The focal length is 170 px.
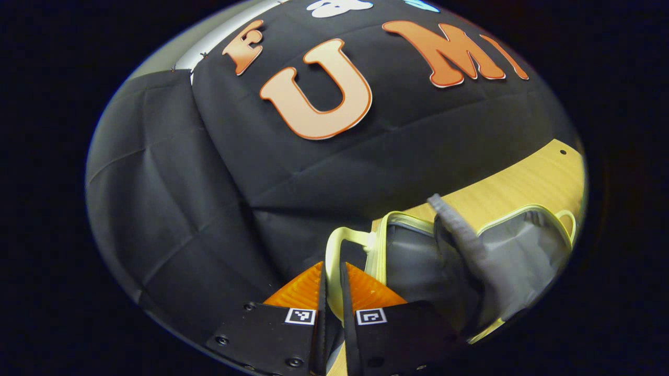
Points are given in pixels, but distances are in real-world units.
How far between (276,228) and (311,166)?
32.5 cm

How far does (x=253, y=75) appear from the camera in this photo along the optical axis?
0.38m

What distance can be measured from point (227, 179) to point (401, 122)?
0.65 metres

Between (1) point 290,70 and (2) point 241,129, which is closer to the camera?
(1) point 290,70

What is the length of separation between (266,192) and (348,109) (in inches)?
17.23

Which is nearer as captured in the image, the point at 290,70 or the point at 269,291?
the point at 290,70

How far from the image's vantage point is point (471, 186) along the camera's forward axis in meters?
0.45

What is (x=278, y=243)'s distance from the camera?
644 mm

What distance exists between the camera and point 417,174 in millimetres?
483

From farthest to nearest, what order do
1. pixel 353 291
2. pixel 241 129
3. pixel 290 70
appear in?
pixel 241 129
pixel 290 70
pixel 353 291

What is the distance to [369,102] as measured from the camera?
1.247 feet

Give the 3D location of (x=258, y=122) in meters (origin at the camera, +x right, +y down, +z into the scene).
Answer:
(-0.250, -0.259, 0.467)

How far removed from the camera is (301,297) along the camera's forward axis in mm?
79

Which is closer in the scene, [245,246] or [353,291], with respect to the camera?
[353,291]

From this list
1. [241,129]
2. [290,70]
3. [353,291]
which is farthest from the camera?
[241,129]

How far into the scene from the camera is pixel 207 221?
0.49 metres

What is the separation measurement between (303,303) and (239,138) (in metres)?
0.61

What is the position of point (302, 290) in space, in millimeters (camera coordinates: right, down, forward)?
(-21, 71, 87)

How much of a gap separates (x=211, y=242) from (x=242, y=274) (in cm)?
18.0

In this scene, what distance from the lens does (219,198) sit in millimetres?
524

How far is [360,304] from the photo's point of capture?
73 mm

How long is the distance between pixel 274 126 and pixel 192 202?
1.483 feet

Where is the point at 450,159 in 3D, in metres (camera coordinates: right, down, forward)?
(0.365, -0.116, 0.429)
